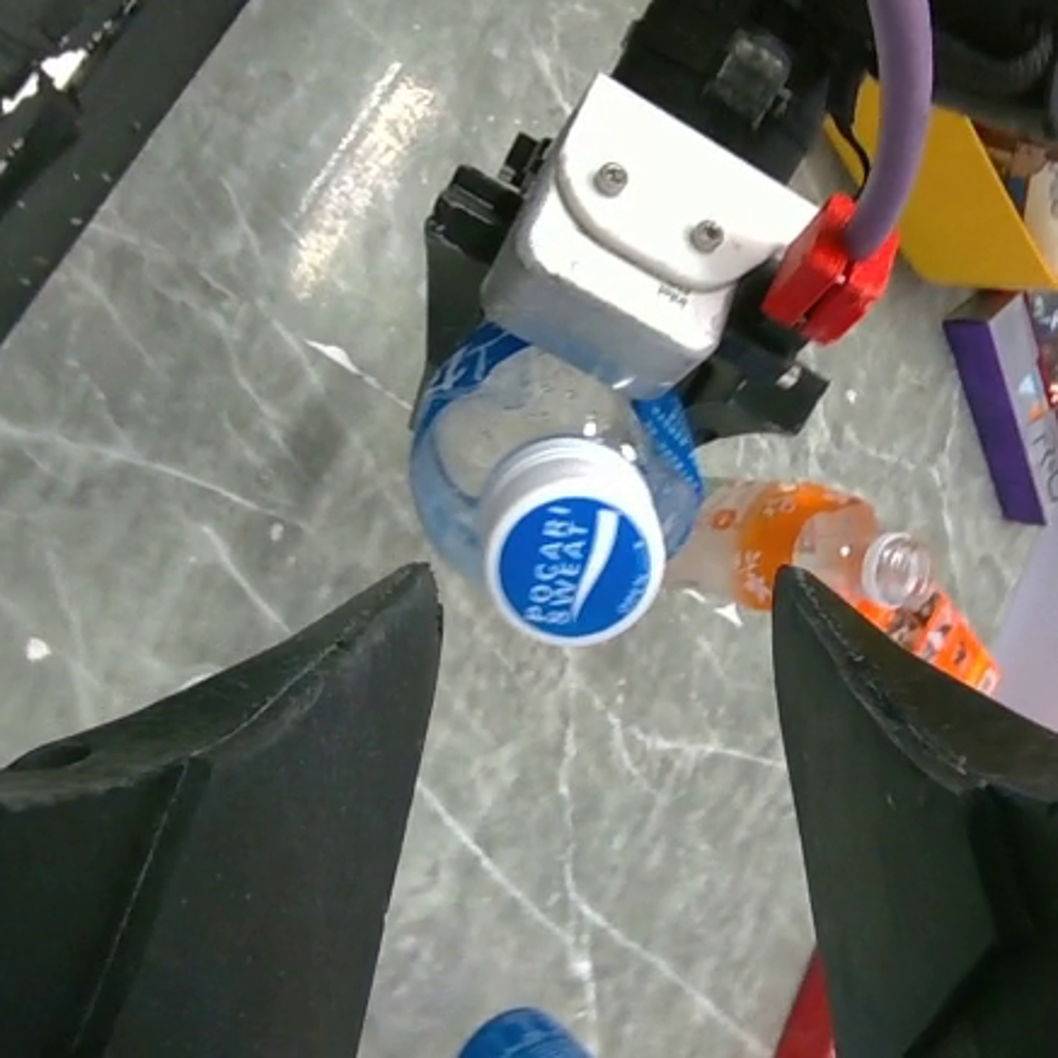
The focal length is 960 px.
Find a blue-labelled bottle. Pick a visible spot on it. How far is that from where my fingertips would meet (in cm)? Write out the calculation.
Where the fingertips would meet: pixel (601, 589), depth ≈ 14.9 cm
Blue-labelled bottle: pixel (555, 483), depth ≈ 15.1 cm
Forward = object depth - fingertip depth = 15.1 - 14.9 = 0.2 cm
Right of the fingertips ≈ -0.7 cm
Down from the fingertips ≈ -1.7 cm
Straight-line distance = √(forward² + right² + down²) = √(0.2² + (-0.7)² + (-1.7)²) = 1.8 cm
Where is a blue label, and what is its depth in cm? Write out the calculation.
Location: (577, 567)
Opposite edges: (523, 517), (624, 618)
Apparent size = √((624 - 523)² + (618 - 517)²) = 143 px
Physical size ≈ 2.4 cm
Distance from the camera = focal length × physical size / apparent size = 960 × 2.4 / 143 = 16.1 cm
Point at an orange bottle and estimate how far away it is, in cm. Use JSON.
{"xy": [759, 526], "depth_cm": 40.8}
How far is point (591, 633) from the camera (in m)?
0.16
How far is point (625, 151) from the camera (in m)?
0.17
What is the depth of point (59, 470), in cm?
39.1
